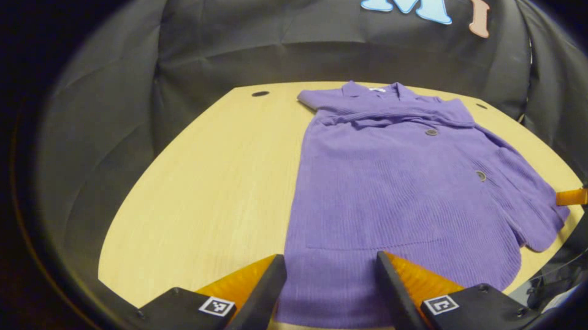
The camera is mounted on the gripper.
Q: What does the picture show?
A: A wrist-camera view of a gripper over a purple collared garment laid out on a light wooden table.
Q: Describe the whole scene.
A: A purple long-sleeved garment with a collar and dark buttons lies on a light wood table. Behind the table hangs a dark, wrinkled covering with a few colourful letters near the top. Orange and black gripper fingers with square black-and-white markers reach in from the bottom, and another orange-tipped piece shows at the right edge.
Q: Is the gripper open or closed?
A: It's open.
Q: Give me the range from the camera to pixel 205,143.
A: 36.7 cm.
